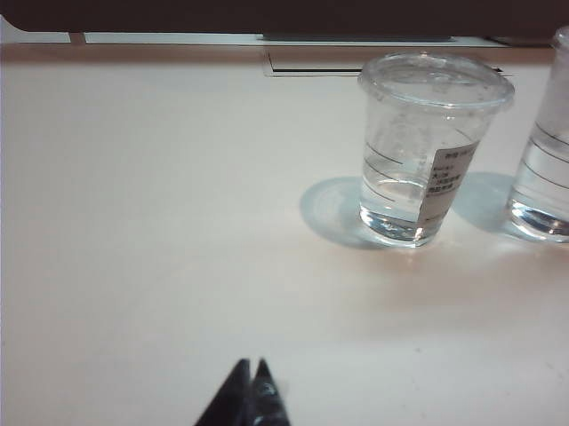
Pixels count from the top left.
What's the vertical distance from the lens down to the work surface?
It's 21.1 centimeters up.
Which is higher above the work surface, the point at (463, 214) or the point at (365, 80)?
It's the point at (365, 80).
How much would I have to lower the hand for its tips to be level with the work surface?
The drop is 12.2 centimeters.
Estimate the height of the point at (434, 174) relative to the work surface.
Its height is 7.1 centimeters.
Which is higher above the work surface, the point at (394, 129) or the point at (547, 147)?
The point at (394, 129) is higher.
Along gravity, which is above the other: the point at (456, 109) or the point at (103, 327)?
It's the point at (456, 109).
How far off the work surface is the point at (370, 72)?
Its height is 12.4 centimeters.
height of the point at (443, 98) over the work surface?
Its height is 12.0 centimeters.
